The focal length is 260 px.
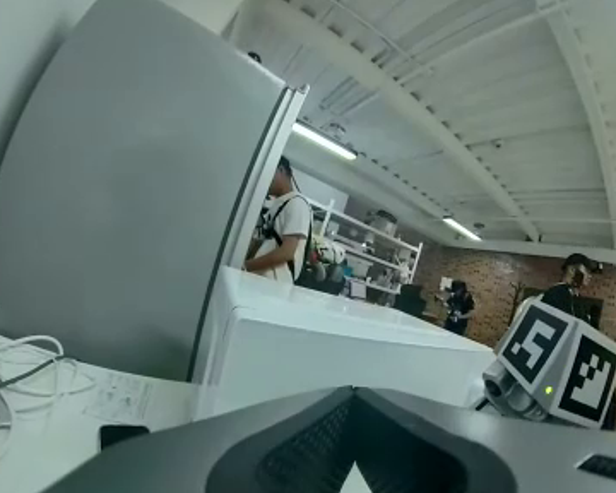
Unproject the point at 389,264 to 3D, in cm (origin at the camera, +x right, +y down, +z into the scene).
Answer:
(124.6, 27.8, 382.6)

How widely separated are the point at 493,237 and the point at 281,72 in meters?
4.050

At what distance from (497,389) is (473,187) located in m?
4.035

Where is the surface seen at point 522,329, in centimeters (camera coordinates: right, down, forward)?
(17.7, 7.0, 16.3)

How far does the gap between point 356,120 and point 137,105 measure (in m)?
3.026

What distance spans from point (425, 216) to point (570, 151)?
2.486m

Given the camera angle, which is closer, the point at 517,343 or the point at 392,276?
the point at 517,343

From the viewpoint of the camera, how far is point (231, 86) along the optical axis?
560mm

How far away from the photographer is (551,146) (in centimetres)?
186.0

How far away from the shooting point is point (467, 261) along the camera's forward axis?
386.5 centimetres

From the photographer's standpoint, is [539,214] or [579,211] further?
[539,214]

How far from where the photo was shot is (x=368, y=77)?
209.5cm

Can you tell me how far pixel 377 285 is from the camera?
378.0 centimetres

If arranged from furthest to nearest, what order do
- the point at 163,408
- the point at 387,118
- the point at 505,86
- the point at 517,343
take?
the point at 387,118 > the point at 505,86 > the point at 163,408 > the point at 517,343

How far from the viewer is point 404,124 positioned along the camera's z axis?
2.709m

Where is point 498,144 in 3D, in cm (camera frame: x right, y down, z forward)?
(207.4, -118.0, 228.2)

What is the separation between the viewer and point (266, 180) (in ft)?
2.040

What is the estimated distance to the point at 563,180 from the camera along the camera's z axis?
2.175 m

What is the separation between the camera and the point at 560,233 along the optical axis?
3.031 meters

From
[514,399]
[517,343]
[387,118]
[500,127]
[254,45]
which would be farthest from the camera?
[387,118]

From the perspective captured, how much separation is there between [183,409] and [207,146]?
53.1 centimetres

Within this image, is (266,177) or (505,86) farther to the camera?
(505,86)

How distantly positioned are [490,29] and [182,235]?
7.300ft
